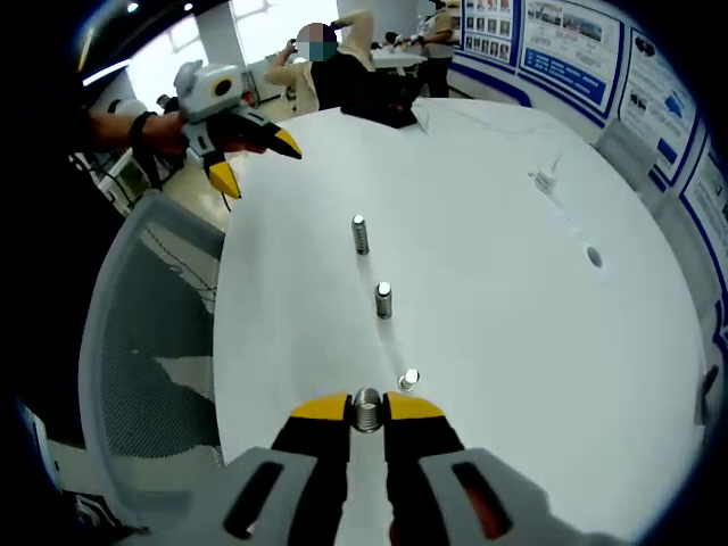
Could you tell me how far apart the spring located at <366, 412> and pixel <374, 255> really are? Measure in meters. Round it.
approx. 0.22 metres
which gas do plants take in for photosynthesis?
Carbon dioxide
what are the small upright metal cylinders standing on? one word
Table
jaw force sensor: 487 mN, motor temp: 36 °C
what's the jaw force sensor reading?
The jaw force sensor reads 487 mN.
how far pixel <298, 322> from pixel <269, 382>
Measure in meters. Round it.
approx. 0.08 metres
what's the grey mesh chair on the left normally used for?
It's normally used for sitting on.
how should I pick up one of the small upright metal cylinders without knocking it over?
Line the jaws up evenly on both sides, close slowly, and lift straight up.
